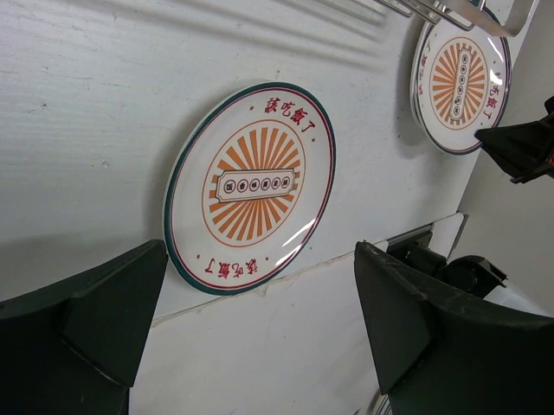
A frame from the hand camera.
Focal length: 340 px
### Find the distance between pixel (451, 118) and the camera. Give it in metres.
0.467 m

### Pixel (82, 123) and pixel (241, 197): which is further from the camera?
pixel (241, 197)

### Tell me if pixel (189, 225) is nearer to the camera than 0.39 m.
yes

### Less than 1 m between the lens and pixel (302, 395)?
yes

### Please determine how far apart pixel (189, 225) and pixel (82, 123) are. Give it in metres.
0.101 m

